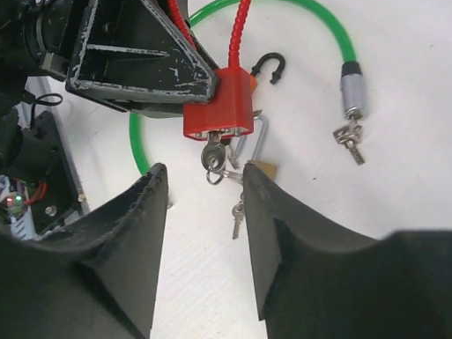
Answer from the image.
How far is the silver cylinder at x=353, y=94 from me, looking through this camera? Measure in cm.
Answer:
31.3 centimetres.
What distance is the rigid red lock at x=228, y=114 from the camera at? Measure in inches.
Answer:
6.2 inches.
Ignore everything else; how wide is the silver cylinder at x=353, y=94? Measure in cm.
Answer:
2.0 centimetres.
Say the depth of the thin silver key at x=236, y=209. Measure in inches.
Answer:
13.1 inches.
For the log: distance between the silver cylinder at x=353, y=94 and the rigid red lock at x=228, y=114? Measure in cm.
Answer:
20.0 centimetres.
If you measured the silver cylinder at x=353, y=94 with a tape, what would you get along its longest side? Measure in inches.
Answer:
1.7 inches.
